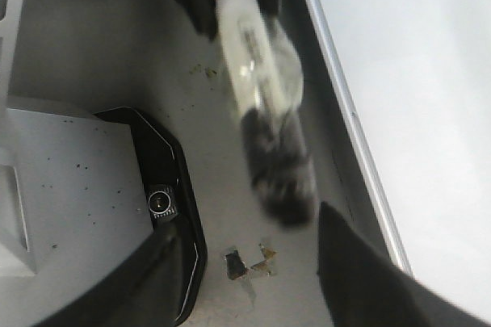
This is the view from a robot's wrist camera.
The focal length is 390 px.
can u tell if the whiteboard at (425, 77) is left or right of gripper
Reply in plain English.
With respect to the fingers, the whiteboard at (425, 77) is located on the right.
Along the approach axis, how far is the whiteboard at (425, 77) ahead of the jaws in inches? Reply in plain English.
To be level with the whiteboard at (425, 77), the gripper must still advance 9.3 in.
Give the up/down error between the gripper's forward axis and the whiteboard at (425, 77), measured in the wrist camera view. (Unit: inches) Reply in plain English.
For the arm to point straight at the whiteboard at (425, 77), its up/down shift in the gripper's own frame is 0.1 in up.
